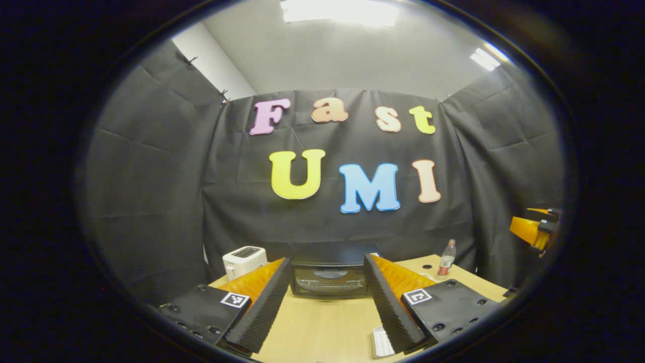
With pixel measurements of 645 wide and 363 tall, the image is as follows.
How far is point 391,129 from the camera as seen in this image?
1.05 meters

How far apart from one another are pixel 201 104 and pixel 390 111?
158.7cm

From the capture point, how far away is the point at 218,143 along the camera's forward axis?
3.295 ft

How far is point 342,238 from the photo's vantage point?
0.89 meters

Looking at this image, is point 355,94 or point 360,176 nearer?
point 360,176

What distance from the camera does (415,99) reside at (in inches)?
45.35

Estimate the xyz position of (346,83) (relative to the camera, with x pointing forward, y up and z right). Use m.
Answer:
(2.338, 2.023, 0.430)

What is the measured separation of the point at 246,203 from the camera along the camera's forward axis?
923 mm

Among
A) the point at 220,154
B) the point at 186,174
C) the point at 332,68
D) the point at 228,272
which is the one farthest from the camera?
the point at 332,68

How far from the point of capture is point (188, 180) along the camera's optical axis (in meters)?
0.75

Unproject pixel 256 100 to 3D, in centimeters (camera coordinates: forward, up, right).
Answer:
(120.6, 86.7, -60.6)

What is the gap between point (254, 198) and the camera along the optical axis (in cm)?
93.4

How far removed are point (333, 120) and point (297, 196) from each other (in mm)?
668

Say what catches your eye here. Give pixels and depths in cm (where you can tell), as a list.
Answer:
- wooden table (328, 322)
- white toaster (243, 259): 55.0 cm
- small drink bottle (445, 258): 47.6 cm

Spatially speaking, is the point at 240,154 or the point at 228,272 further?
the point at 240,154

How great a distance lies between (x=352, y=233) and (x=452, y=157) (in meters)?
1.03

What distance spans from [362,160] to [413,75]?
236.3 cm

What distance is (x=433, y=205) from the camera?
0.89 m
